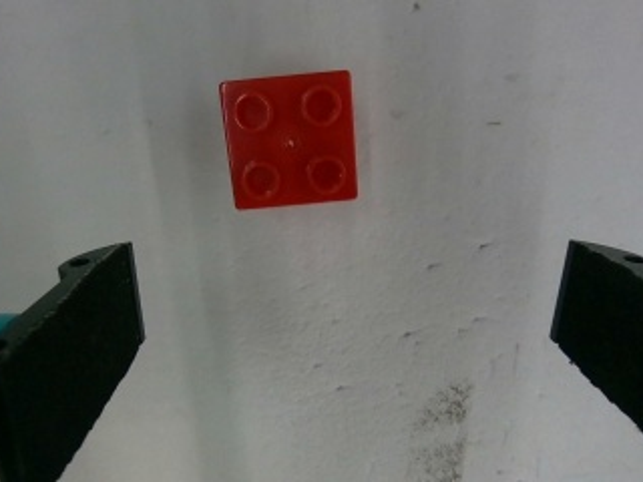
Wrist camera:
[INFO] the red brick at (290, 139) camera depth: 10 centimeters
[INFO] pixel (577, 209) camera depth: 16 centimeters
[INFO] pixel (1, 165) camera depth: 14 centimeters
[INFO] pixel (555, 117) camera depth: 15 centimeters
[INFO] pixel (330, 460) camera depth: 18 centimeters
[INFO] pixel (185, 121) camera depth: 14 centimeters
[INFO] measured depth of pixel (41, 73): 13 centimeters
